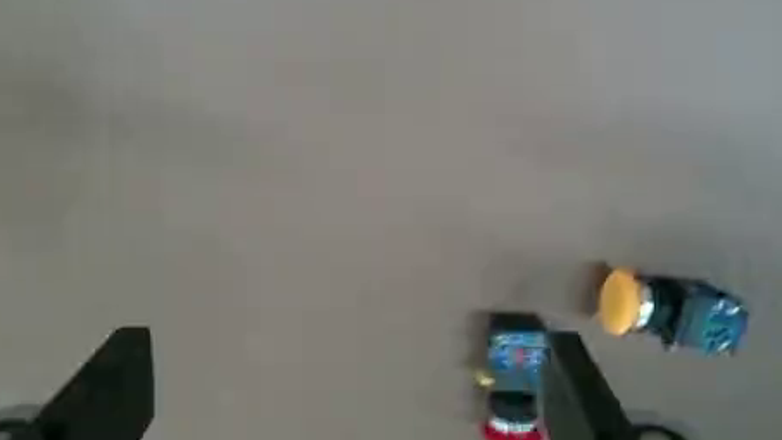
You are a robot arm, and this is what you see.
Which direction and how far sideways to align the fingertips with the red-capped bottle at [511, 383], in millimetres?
80 mm to the right
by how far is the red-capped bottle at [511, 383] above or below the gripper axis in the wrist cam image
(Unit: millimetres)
139 mm down
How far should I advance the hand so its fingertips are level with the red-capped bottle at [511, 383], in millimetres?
approx. 237 mm
